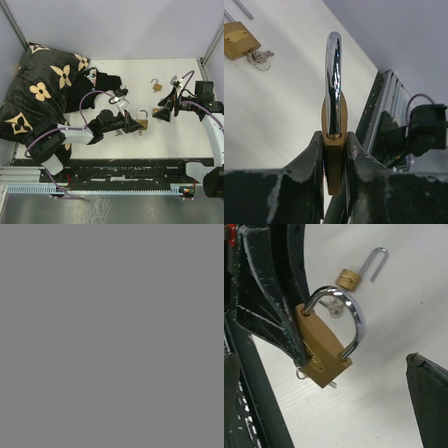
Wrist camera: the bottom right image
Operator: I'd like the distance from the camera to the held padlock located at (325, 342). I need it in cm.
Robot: 23.8 centimeters, roughly.
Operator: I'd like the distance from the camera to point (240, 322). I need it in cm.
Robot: 26.7 centimeters, roughly.
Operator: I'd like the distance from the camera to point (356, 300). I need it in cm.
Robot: 42.1 centimeters, roughly.
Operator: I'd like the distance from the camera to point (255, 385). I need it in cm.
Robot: 45.2 centimeters, roughly.
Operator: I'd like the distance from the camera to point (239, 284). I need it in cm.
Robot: 23.8 centimeters, roughly.
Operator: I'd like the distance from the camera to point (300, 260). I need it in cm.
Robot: 25.0 centimeters, roughly.
